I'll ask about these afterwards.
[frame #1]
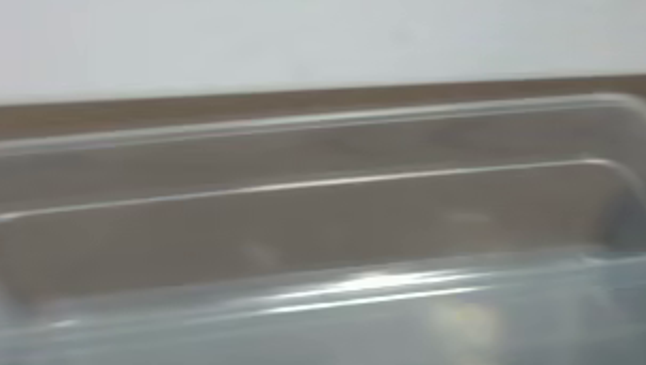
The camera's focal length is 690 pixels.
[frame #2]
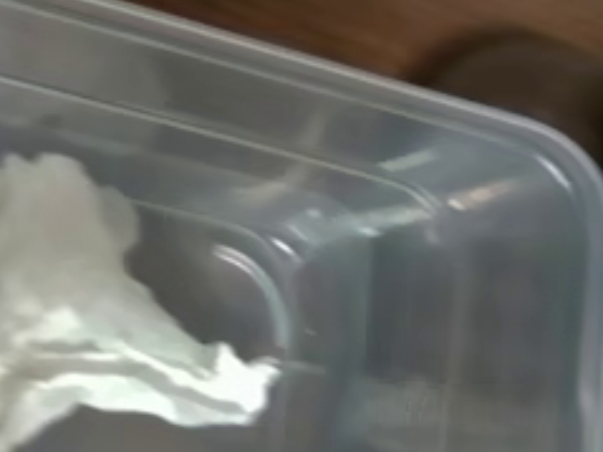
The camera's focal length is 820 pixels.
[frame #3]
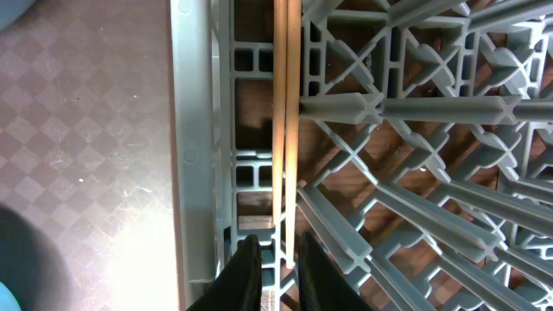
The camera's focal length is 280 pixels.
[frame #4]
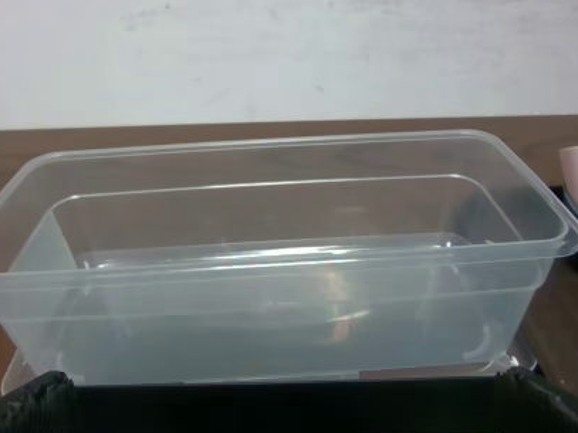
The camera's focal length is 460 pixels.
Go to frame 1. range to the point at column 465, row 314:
22.6 centimetres
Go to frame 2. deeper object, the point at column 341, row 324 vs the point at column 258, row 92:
the point at column 341, row 324
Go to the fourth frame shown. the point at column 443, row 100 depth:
59.5 centimetres
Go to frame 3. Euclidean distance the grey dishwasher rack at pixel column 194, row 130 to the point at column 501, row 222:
21.3 centimetres
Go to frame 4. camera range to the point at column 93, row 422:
24.4 centimetres
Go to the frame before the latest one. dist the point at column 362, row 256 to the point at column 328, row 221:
2.6 centimetres
